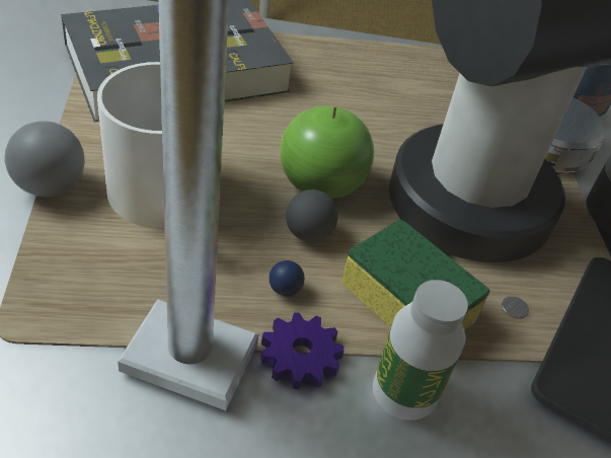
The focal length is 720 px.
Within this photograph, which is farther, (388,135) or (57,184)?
(388,135)

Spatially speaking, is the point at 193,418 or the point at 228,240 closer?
the point at 193,418

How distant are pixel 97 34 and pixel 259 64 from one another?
15.1 cm

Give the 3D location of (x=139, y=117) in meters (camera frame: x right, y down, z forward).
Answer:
(-0.130, -0.088, 0.567)

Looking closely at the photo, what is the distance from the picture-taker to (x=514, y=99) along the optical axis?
1.605 feet

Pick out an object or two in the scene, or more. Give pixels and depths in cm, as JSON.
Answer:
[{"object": "ball", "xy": [45, 158], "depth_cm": 51.8}, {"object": "bottle", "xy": [422, 351], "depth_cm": 41.2}, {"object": "sponge", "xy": [402, 270], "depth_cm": 49.7}]

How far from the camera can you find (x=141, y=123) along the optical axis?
572 millimetres

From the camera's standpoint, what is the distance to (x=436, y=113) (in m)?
0.697

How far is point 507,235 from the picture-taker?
1.772 ft

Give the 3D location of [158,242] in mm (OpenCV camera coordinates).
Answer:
(-109, 10, 537)

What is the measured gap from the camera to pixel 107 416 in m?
0.436

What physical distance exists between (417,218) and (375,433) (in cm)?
18.0

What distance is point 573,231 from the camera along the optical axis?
601 mm

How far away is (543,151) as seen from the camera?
1.743 feet

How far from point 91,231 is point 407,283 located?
23.6 centimetres

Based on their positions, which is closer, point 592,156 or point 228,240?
point 228,240

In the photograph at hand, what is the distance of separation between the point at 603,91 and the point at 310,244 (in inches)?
13.48

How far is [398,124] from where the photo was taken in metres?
0.678
